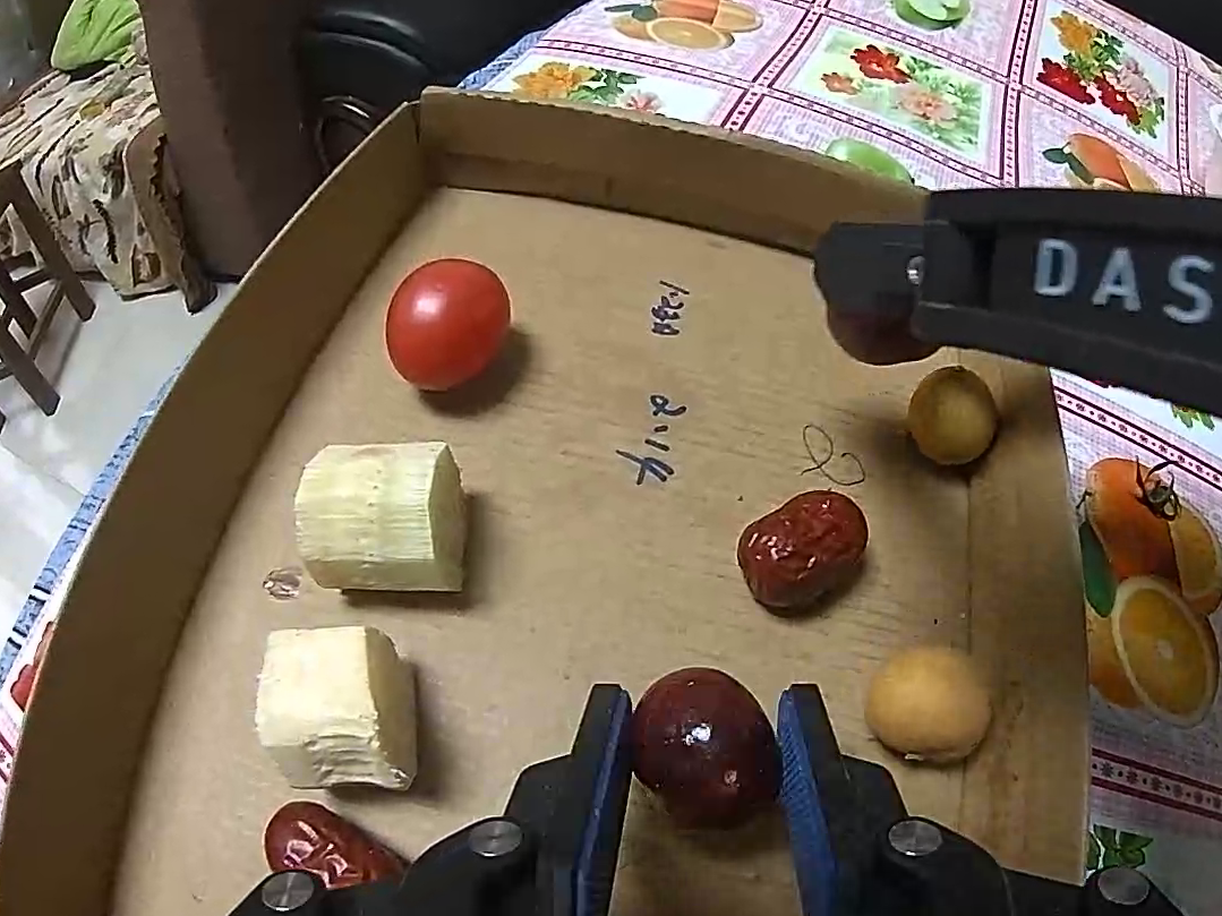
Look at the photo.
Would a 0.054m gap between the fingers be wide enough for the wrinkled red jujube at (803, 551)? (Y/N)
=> Y
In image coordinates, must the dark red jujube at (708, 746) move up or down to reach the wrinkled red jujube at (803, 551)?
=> up
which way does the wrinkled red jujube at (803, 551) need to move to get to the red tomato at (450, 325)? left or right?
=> left
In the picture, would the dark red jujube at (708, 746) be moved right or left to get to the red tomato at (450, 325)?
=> left
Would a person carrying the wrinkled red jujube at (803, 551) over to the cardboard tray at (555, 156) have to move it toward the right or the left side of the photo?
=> left
